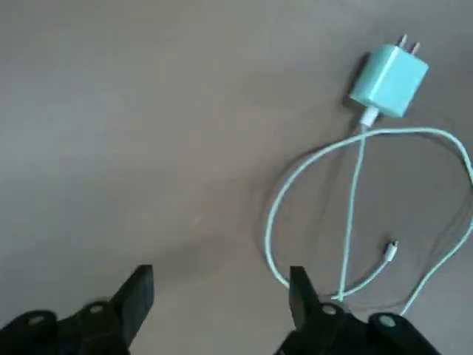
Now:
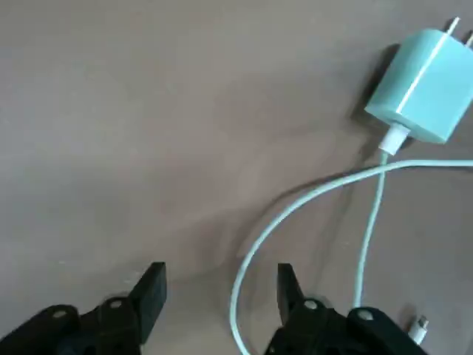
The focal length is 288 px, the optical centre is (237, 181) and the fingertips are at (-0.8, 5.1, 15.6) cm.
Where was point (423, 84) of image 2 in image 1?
[386, 80]
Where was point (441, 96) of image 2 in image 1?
[396, 86]
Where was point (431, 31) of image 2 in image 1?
[389, 45]
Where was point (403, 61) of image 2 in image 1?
[372, 64]
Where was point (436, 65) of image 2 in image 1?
[393, 68]
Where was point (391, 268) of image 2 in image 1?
[372, 206]
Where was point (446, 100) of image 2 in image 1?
[398, 89]
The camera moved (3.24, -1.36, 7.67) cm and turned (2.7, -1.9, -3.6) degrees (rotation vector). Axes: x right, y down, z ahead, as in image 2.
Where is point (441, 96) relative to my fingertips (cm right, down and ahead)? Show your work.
Match in image 1: (396, 86)
Lens distortion: small
Without the rotation = (396, 86) rotated by (-2.7, 1.9, 3.6) degrees = (412, 110)
Parallax in x = 412 - 441 = -29 px
Pixels from centre = 412 - 237 = 175 px
Depth = (focal length · move right - pixels from centre · move ahead) / parallax = (288 · 3.24 - 175 · 7.67) / (-29) = (933.12 - 1342.25) / (-29) = -409.13 / (-29) = 14.1 cm
Right of the camera = (x - centre x) · depth / focal length = (441 - 237) · 14.1 / 288 = 10.0 cm
Down from the camera = (y - centre y) · depth / focal length = (96 - 181) · 14.1 / 288 = -4.2 cm
Offset = (right, down, depth) - fingertips = (10.0, -4.2, 14.1) - (-0.8, 5.1, 15.6) = (10.8, -9.3, -1.5) cm
Would the fingertips close on that exact spot? no
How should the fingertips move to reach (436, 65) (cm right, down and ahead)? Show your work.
Match in image 1: (393, 68)
Lens distortion: small
Without the rotation = (393, 68) rotated by (-2.7, 1.9, 3.6) degrees = (409, 92)
Parallax in x = 409 - 436 = -27 px
Pixels from centre = 409 - 237 = 172 px
Depth = (focal length · move right - pixels from centre · move ahead) / parallax = (288 · 3.24 - 172 · 7.67) / (-27) = (933.12 - 1319.24) / (-27) = -386.12 / (-27) = 14.3 cm
Right of the camera = (x - centre x) · depth / focal length = (436 - 237) · 14.3 / 288 = 9.9 cm
Down from the camera = (y - centre y) · depth / focal length = (65 - 181) · 14.3 / 288 = -5.8 cm
Offset = (right, down, depth) - fingertips = (9.9, -5.8, 14.3) - (-0.8, 5.1, 15.6) = (10.7, -10.9, -1.3) cm
Would the fingertips close on that exact spot? no
